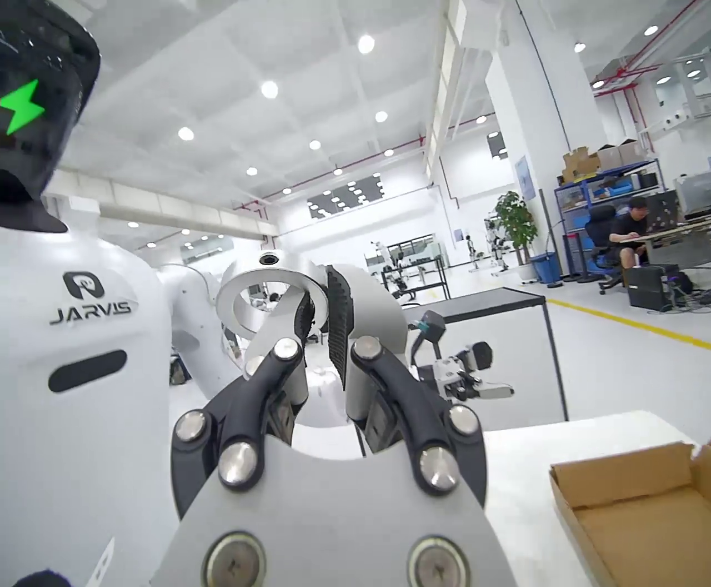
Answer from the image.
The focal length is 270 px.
From the camera's point of view, is pixel x=333, y=61 more than 3 metres away? True or false?
Answer:
true
Which is nearer in depth, pixel x=485, y=239 or pixel x=90, y=67? Answer in a sentence.
Answer:
Of pixel x=485, y=239 and pixel x=90, y=67, the lower depth value goes to pixel x=90, y=67.
How much distance separates the camera from pixel x=587, y=298? Answer in a sentence.
Answer:
The distance from the camera to pixel x=587, y=298 comes out to 3.4 metres.
What is the distance between pixel x=66, y=482 and pixel x=502, y=493, measured point to point? Tell me briefly.
Answer:
The Euclidean distance from pixel x=66, y=482 to pixel x=502, y=493 measures 0.6 metres.
